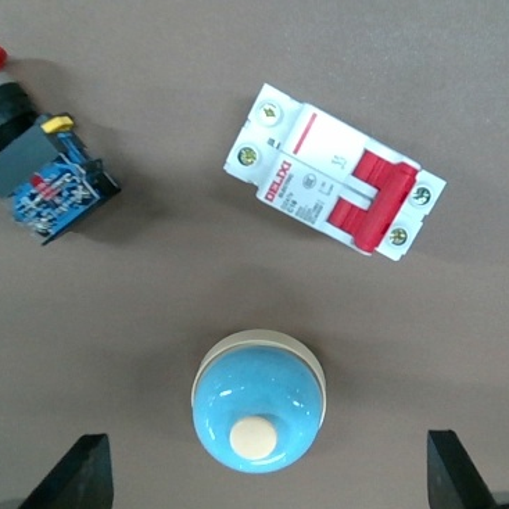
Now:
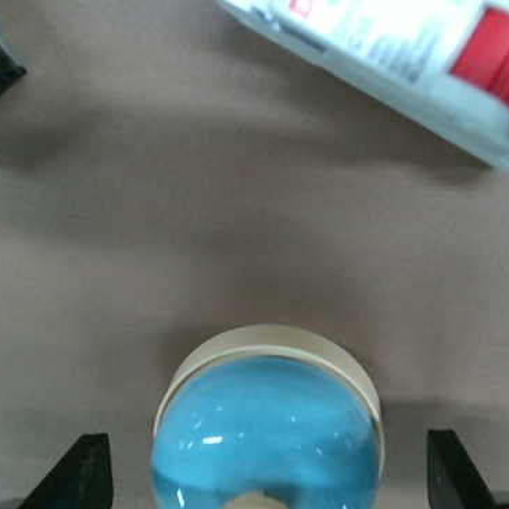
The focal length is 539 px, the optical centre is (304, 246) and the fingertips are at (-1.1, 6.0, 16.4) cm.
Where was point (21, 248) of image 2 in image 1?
[114, 286]
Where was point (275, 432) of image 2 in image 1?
[262, 385]
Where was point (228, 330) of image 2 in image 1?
[235, 331]
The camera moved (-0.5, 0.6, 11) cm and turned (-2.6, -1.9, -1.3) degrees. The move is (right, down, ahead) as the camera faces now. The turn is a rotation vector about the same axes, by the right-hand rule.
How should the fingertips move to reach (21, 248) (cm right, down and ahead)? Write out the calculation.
In image 1: (114, 286)
Lens distortion: small
With the camera's turn undone = (114, 286) rotated by (2.6, 1.9, 1.3) degrees = (134, 257)
Disparity in x = 134 - 21 = 113 px
Pixels from centre = 134 - 304 = -170 px
Depth = (focal length * move right - pixels from centre * move ahead) / disparity = (539 * (-0.5) - (-170) * 11) / 113 = (-269.5 - (-1870)) / 113 = 1600.5 / 113 = 14.2 cm
Right of the camera = (x - centre x) * depth / focal length = (21 - 304) * 14.2 / 539 = -7.5 cm
Down from the camera = (y - centre y) * depth / focal length = (248 - 246) * 14.2 / 539 = 0.1 cm
Offset = (right, down, depth) - fingertips = (-7.5, 0.1, 14.2) - (-1.1, 6.0, 16.4) = (-6.4, -5.9, -2.2) cm
Would the fingertips close on that exact spot? no
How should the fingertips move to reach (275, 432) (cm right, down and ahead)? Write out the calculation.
In image 1: (262, 385)
Lens distortion: small
With the camera's turn undone = (262, 385) rotated by (2.6, 1.9, 1.3) degrees = (277, 358)
Disparity in y = 358 - 432 = -74 px
Pixels from centre = 358 - 246 = 112 px
Depth = (focal length * move down - pixels from centre * move ahead) / disparity = (539 * 0.6 - 112 * 11) / (-74) = (323.4 - 1232) / (-74) = -908.6 / (-74) = 12.3 cm
Right of the camera = (x - centre x) * depth / focal length = (275 - 304) * 12.3 / 539 = -0.7 cm
Down from the camera = (y - centre y) * depth / focal length = (432 - 246) * 12.3 / 539 = 4.2 cm
Offset = (right, down, depth) - fingertips = (-0.7, 4.2, 12.3) - (-1.1, 6.0, 16.4) = (0.4, -1.8, -4.1) cm
Would the fingertips close on that exact spot? no
